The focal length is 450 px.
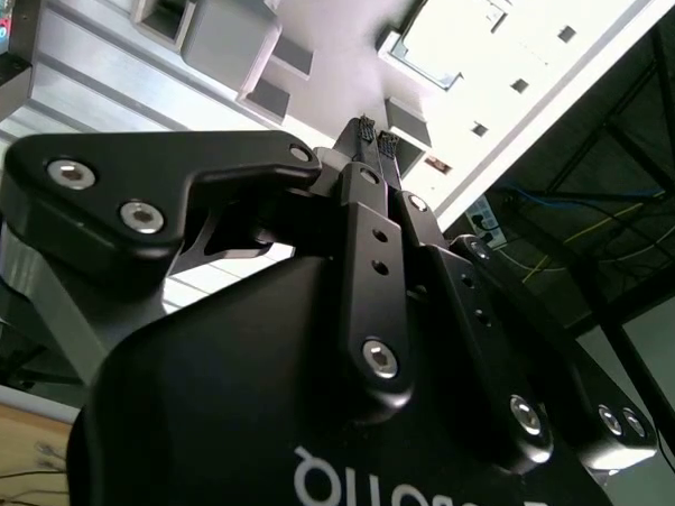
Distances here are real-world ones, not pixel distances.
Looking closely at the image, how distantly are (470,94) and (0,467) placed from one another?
126.8 cm

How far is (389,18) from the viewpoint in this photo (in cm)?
27.8

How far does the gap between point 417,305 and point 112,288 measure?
6.4 centimetres

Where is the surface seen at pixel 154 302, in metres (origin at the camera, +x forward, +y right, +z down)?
(0.077, -0.032, 0.009)

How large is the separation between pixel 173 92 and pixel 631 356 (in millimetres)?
1343

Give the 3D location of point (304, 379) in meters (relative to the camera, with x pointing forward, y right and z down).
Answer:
(0.071, -0.005, 0.020)

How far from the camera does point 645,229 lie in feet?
4.64

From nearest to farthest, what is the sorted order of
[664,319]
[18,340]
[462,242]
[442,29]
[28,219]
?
[28,219], [462,242], [442,29], [664,319], [18,340]

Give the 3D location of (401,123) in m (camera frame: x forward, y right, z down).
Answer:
(0.298, 0.043, -0.086)

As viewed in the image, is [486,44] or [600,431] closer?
[600,431]

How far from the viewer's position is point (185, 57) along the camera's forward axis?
161mm

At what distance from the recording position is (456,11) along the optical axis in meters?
0.27

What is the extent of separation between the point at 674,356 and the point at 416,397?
137.5cm

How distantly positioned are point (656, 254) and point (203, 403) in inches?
70.11

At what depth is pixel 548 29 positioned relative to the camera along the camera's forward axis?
0.942 feet

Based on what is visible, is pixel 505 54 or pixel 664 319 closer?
pixel 505 54

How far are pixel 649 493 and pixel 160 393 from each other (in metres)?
1.50

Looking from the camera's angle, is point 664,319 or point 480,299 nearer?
point 480,299

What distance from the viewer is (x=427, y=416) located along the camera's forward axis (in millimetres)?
78

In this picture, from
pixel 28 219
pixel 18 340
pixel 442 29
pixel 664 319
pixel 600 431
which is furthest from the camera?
pixel 18 340

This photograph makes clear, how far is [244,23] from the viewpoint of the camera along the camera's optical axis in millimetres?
152

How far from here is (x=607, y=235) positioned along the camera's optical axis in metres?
1.42

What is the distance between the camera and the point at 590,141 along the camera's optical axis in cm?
118.0
